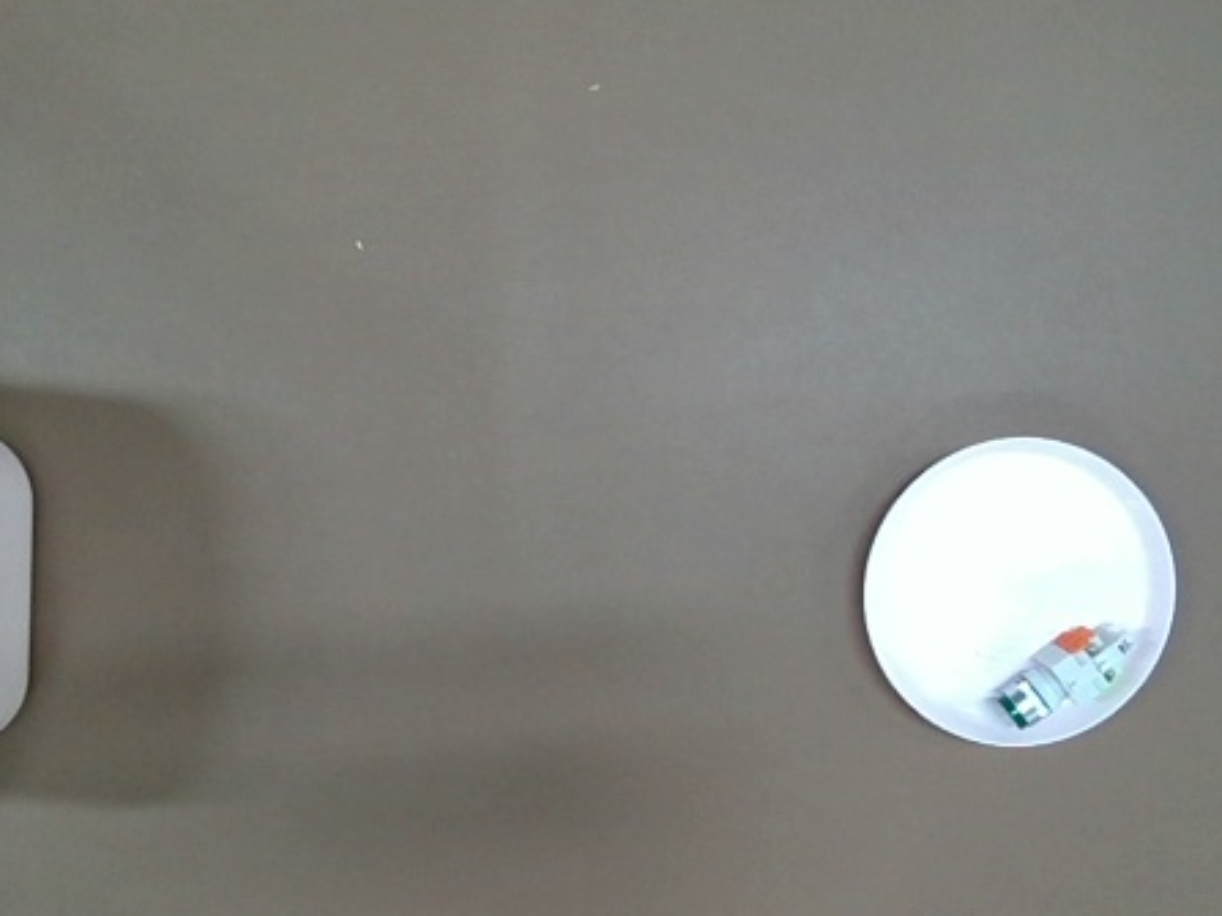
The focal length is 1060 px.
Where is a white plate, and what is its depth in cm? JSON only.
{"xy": [1023, 540], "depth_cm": 63.3}
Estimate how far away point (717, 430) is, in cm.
63.7
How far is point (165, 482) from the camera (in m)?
0.647
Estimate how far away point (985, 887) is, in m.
0.657
